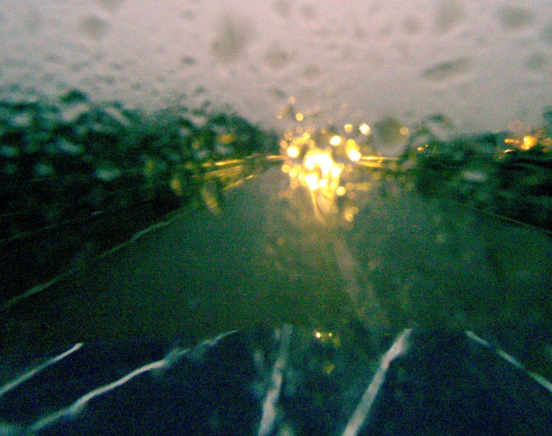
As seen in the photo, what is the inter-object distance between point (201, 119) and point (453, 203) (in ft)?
105

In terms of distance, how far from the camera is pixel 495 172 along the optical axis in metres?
9.63

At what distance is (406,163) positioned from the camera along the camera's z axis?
18.9m

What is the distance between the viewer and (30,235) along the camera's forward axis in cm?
535

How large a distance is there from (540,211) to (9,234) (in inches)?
407

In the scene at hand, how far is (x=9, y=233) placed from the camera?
4.94m

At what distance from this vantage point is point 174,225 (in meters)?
8.97

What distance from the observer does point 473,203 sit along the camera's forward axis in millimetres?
9898

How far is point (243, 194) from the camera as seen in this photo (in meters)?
14.7

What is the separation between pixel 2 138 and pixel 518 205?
9310cm

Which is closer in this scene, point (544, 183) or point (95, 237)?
point (95, 237)

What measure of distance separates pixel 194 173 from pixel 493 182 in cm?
1077

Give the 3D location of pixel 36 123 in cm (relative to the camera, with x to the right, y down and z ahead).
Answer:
(-5310, -2129, 7790)

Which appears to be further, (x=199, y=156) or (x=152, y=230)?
(x=199, y=156)

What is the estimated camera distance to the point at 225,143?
37.5 m

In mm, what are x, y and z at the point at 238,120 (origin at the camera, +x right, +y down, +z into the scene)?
(-4365, -11470, 40190)

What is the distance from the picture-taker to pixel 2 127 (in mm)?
78629

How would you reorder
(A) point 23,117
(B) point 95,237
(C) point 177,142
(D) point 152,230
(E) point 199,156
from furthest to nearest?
1. (A) point 23,117
2. (E) point 199,156
3. (C) point 177,142
4. (D) point 152,230
5. (B) point 95,237

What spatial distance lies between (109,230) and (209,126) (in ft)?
105

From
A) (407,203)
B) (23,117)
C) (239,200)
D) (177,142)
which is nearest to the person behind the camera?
(407,203)

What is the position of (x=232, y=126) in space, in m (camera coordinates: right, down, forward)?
(-4.66, -9.80, 36.75)

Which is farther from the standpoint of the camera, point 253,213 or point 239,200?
point 239,200

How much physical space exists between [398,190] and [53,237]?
1177 centimetres
